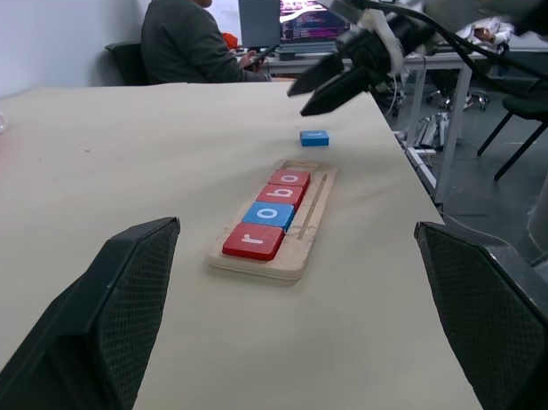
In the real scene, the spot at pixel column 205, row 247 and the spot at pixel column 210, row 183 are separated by 10 cm, point to point.
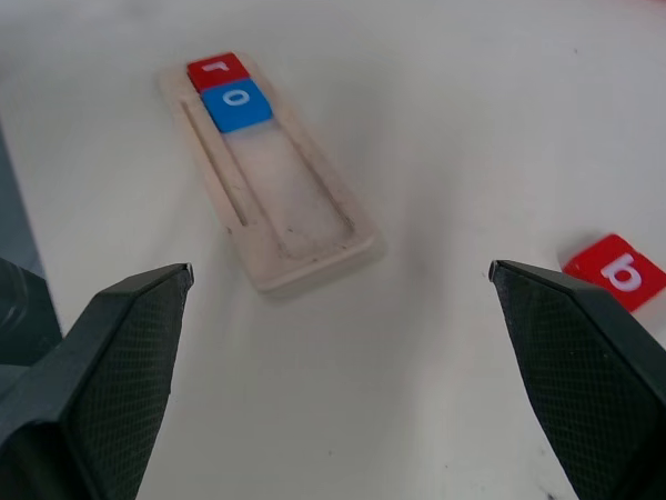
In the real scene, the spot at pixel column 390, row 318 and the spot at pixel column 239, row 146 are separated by 13 cm, point to point.
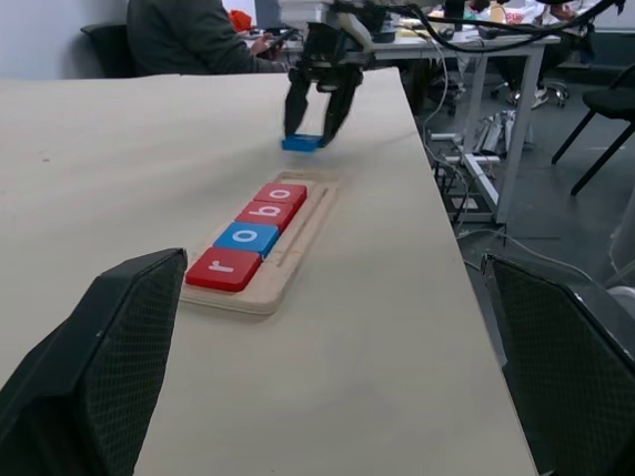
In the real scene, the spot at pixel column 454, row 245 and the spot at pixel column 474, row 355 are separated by 9 cm, point to point.
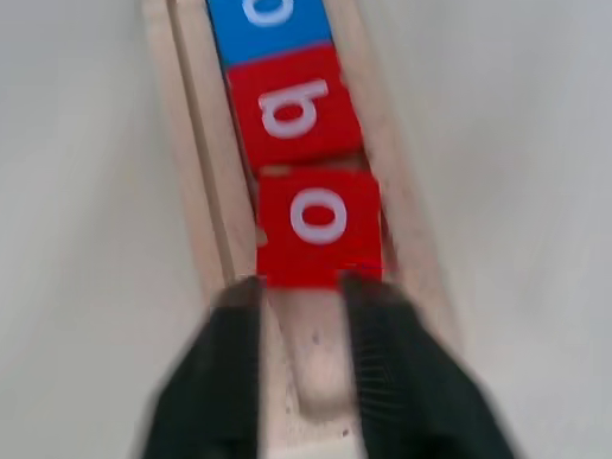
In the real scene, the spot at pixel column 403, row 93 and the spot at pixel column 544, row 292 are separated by 7 cm, point to point.
